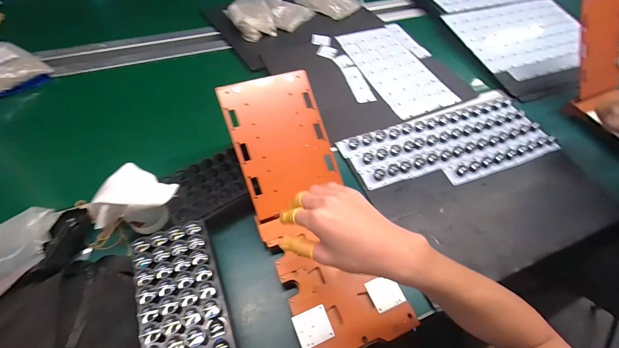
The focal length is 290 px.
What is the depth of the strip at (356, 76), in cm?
76.6
